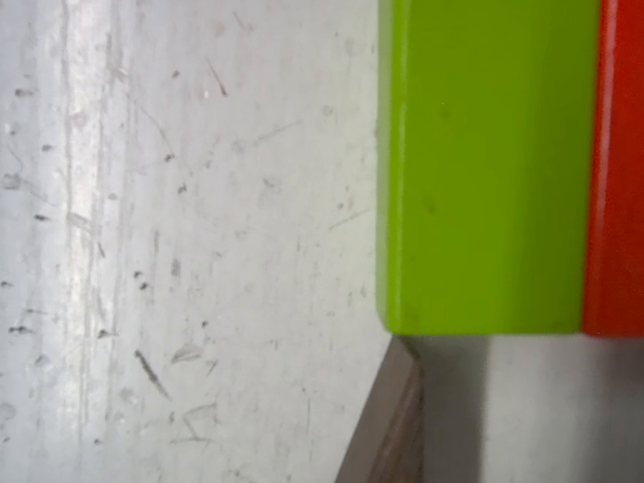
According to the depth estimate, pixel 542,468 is 10 cm from the camera.
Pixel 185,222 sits 10 cm from the camera.
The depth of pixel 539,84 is 7 cm.
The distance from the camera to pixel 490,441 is 10 cm.
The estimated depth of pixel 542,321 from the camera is 7 cm.
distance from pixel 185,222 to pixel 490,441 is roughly 8 cm
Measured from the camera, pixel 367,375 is 10 cm away.
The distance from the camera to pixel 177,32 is 10 cm.
